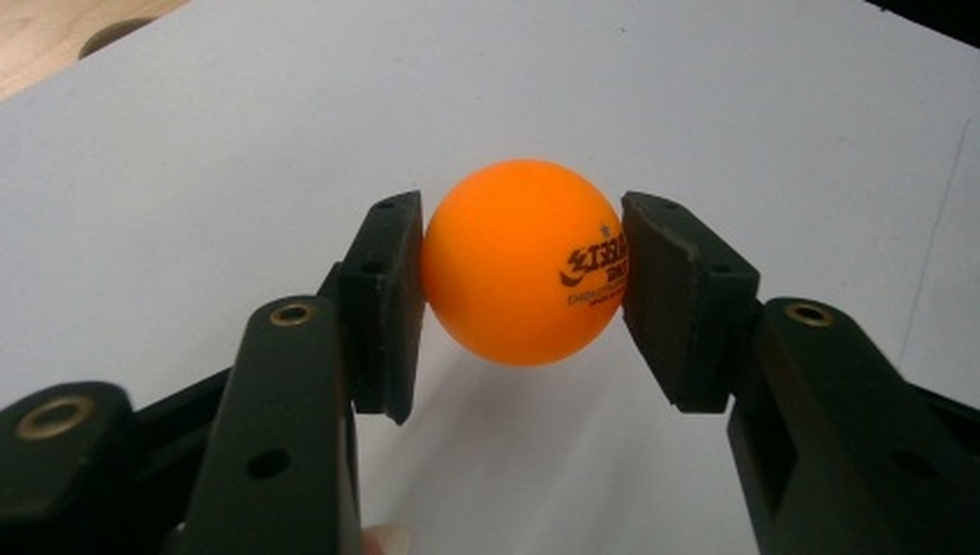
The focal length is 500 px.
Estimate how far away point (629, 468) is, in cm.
13.7
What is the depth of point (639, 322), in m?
0.102
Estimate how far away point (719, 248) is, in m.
0.086
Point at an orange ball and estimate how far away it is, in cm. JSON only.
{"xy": [525, 264], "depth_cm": 8.9}
